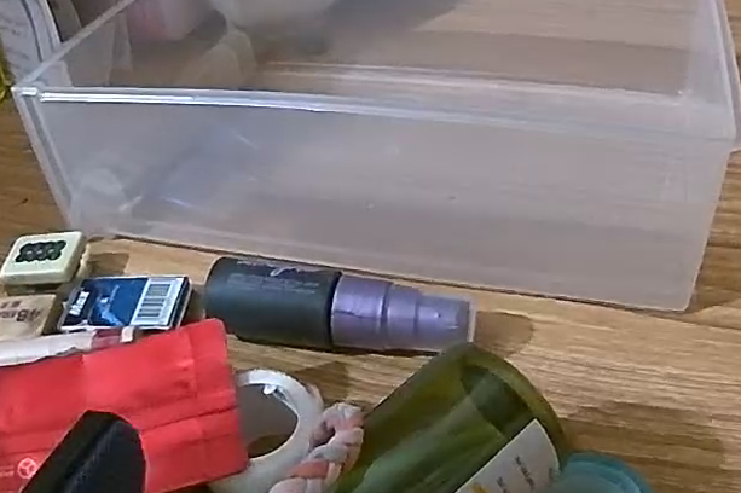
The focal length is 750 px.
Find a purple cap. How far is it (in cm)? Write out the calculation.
Position in the image: (380, 317)
Edges: (330, 308), (472, 328)
Apparent size = √((472 − 330)² + (328 − 308)²) = 143 px
Real size ≈ 4.5 cm
Distance = focal length × real size / apparent size = 750 × 4.5 / 143 = 23.6 cm
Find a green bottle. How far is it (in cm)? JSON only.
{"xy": [459, 447], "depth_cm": 15.1}
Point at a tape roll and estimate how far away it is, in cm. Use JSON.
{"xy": [614, 486], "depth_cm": 18.7}
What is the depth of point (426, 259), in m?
0.258
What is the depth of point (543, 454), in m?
0.157
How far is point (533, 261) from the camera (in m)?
0.247
